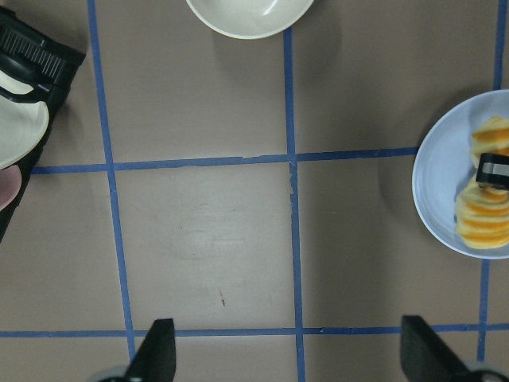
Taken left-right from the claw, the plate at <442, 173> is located 214mm to the right.
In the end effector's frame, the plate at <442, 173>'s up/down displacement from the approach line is 48mm up.
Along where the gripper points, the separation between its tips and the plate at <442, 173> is 302mm.
